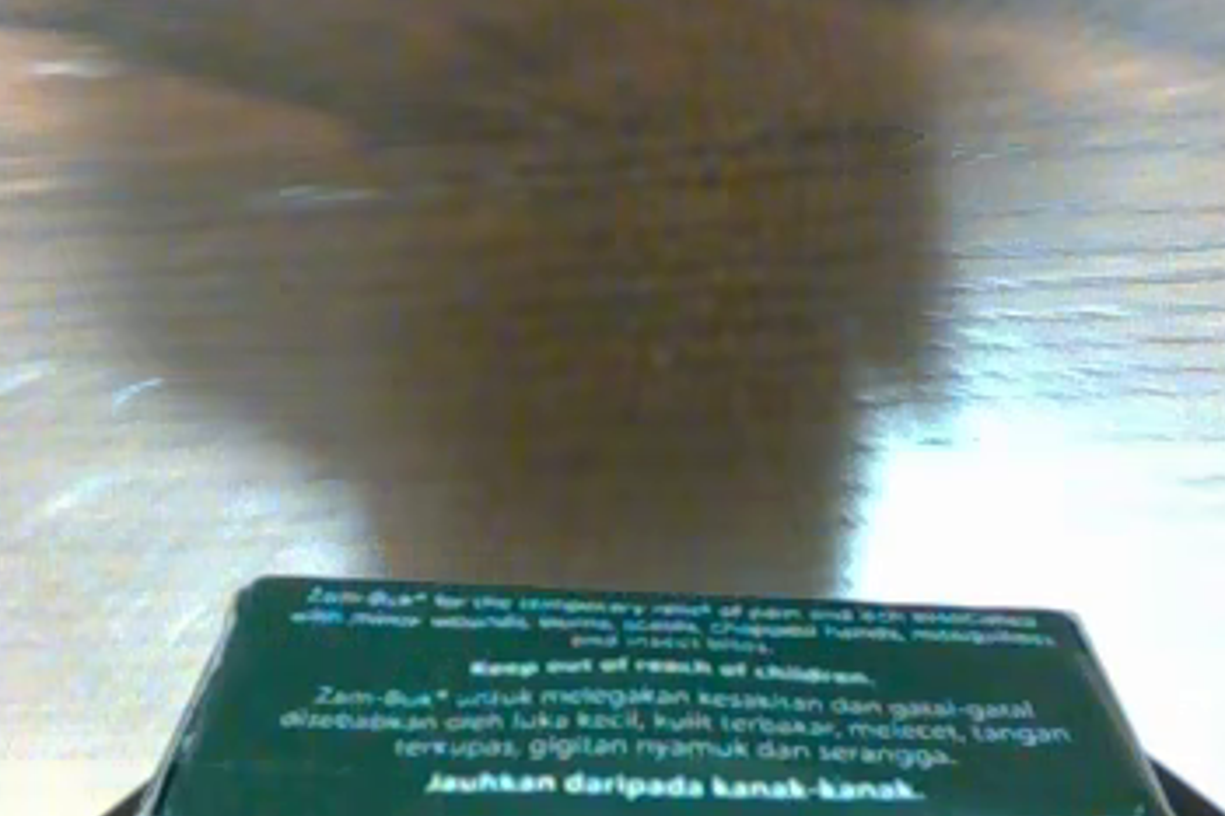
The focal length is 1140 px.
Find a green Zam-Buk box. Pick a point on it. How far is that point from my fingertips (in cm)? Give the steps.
Where the fingertips would meet: at (615, 787), depth: about 9.5 cm
Green Zam-Buk box: at (526, 800), depth: about 6.7 cm
Ahead = object depth - fingertip depth = 6.7 - 9.5 = -2.8 cm
Right of the fingertips: about -0.5 cm
Down from the fingertips: about -0.9 cm
Distance = sqrt(ahead^2 + right^2 + down^2) = sqrt((-2.8)^2 + (-0.5)^2 + (-0.9)^2) = 3.0 cm
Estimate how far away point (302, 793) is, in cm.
6.7
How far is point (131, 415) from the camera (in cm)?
11.4
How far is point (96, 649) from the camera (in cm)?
12.7
